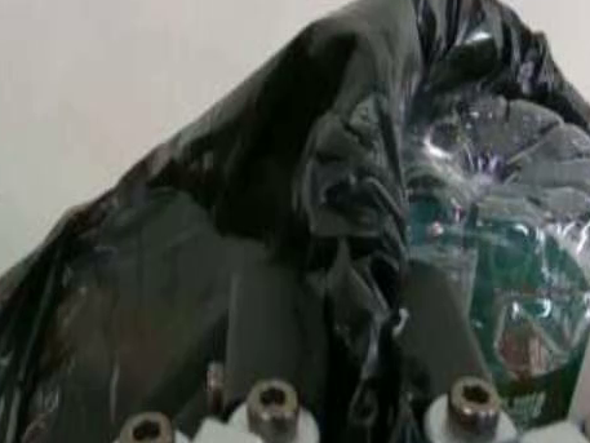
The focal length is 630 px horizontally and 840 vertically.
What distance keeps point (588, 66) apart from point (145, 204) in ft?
1.592

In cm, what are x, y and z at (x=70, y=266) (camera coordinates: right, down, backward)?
(-5.3, 0.8, -14.6)

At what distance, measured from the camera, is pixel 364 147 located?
4.82 inches

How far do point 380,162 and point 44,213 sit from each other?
1.357 feet

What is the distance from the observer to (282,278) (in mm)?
118

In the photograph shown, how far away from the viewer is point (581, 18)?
50.1 cm

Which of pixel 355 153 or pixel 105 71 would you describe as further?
pixel 105 71

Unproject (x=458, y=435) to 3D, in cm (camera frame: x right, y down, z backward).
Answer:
(2.4, 2.4, -9.3)

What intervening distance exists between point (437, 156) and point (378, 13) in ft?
0.089

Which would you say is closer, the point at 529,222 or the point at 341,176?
the point at 341,176

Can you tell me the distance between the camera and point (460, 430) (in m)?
0.094

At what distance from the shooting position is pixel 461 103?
0.149m

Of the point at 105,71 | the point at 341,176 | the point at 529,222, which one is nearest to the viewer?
the point at 341,176

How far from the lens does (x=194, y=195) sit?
5.71 inches

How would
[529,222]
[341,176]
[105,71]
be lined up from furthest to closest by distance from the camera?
1. [105,71]
2. [529,222]
3. [341,176]

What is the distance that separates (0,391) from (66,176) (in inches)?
13.90

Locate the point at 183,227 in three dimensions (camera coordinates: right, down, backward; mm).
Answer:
(-25, 1, -141)

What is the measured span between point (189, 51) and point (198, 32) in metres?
0.012

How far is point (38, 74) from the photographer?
1.345 ft

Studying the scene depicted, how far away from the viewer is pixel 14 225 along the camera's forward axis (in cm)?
47.8

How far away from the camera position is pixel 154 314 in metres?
0.133
